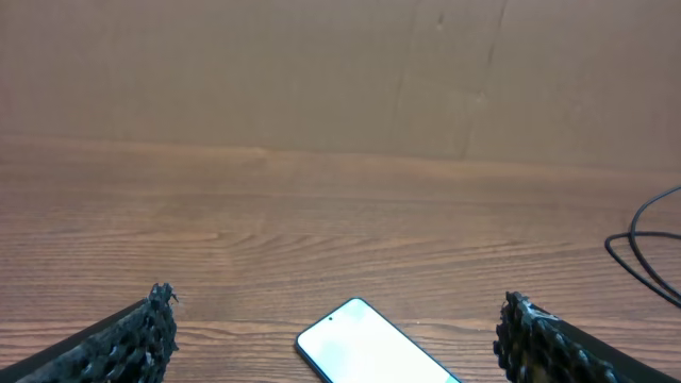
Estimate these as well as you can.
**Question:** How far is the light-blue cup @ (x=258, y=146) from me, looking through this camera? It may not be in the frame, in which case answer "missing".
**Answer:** missing

**Question:** Report the depth value at pixel (x=147, y=143).
**Answer:** 585 millimetres

**Question:** Along the viewing direction, how far away is the table @ (x=266, y=217)? It may not be in the frame, in which case answer "missing".
**Answer:** 431 millimetres

**Question:** which one is more distant pixel (x=168, y=82) or pixel (x=472, y=316)
**Answer:** pixel (x=168, y=82)

